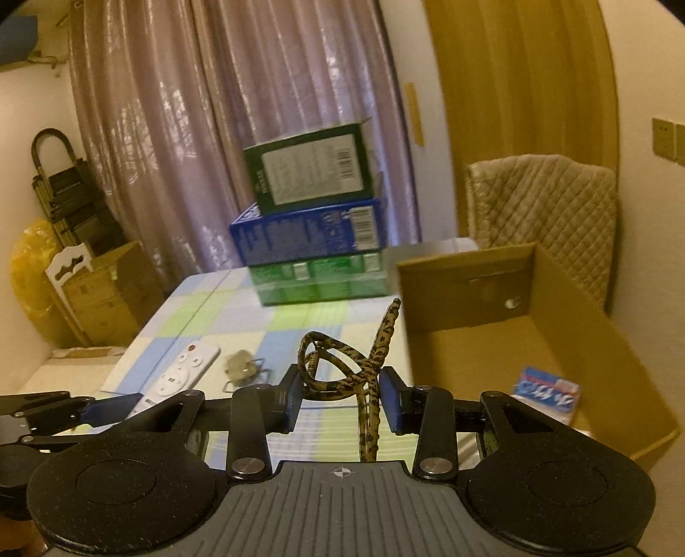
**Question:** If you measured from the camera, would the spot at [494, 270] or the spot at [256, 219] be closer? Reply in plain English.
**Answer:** Of the spot at [494, 270] and the spot at [256, 219], nearest the camera position is the spot at [494, 270].

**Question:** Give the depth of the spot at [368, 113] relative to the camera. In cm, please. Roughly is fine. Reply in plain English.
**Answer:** The photo places the spot at [368, 113] at a depth of 131 cm.

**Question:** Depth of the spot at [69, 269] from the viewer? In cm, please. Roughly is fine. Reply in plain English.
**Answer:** The distance from the camera to the spot at [69, 269] is 118 cm.

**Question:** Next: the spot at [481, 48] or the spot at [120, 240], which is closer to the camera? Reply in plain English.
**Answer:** In the depth comparison of the spot at [481, 48] and the spot at [120, 240], the closer one is the spot at [481, 48].

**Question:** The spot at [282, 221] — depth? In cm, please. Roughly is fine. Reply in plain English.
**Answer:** The spot at [282, 221] lies at roughly 53 cm from the camera.

